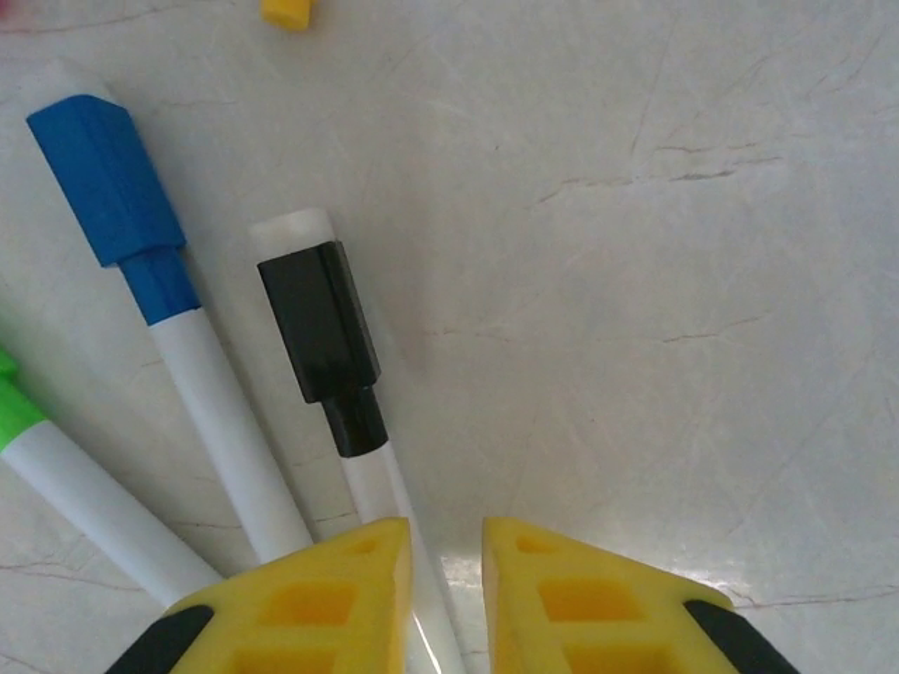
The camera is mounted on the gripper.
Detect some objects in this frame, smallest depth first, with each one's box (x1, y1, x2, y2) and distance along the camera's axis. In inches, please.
1. blue marker: [24, 62, 310, 563]; 3.2 in
2. black marker: [253, 209, 465, 674]; 3.4 in
3. green marker: [0, 347, 222, 607]; 3.7 in

